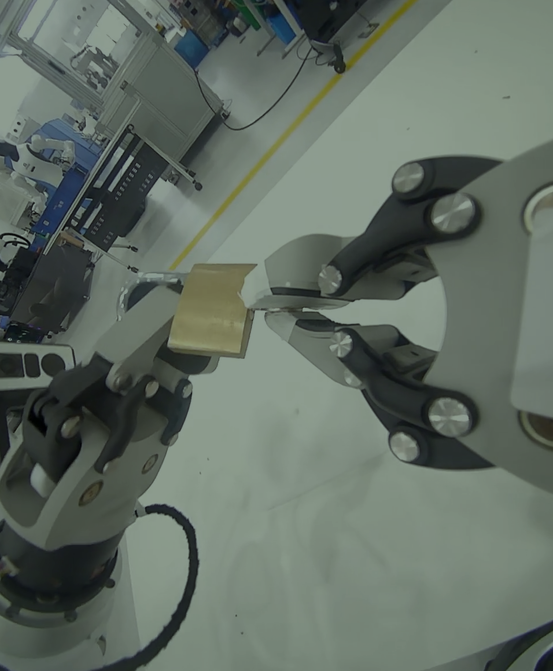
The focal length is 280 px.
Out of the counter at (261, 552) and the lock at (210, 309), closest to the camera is the lock.
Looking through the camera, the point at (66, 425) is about 4 inches away.
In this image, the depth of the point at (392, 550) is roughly 9 inches.
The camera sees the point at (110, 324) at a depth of 106 inches.
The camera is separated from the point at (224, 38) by 144 inches.
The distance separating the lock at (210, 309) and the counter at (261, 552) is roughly 12 inches.
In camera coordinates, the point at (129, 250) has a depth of 119 inches.
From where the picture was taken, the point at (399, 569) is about 9 inches away.
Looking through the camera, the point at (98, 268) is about 147 inches away.
